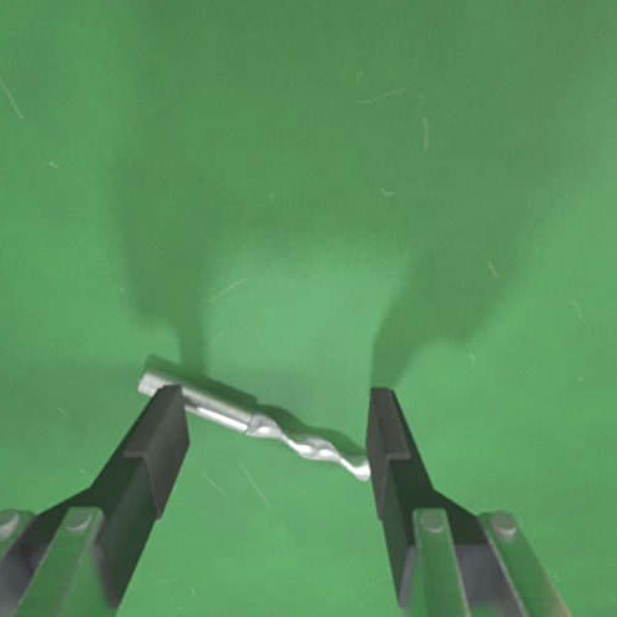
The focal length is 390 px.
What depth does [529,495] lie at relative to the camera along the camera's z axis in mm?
163

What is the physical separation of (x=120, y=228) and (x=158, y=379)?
0.173 ft

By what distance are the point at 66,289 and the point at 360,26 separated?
12.0 centimetres

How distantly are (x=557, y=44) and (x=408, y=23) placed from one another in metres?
0.04

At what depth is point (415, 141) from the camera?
0.358ft

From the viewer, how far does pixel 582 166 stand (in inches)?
4.30

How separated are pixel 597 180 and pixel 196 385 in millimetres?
144

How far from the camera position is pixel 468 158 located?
0.11m

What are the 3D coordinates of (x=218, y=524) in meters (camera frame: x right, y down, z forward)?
(-0.042, 0.101, 0.180)

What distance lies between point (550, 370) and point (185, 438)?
129mm

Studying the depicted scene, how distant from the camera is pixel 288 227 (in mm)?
121

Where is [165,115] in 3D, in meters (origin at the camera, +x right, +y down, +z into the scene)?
(-0.040, -0.053, 0.110)

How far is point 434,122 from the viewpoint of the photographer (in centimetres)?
10.7

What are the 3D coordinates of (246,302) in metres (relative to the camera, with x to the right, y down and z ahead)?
(-0.021, -0.002, 0.132)

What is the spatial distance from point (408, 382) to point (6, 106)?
5.90 inches

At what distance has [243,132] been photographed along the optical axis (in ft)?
0.36

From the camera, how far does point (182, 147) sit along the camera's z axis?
11.3 cm

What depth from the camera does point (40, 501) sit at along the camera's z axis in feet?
0.59
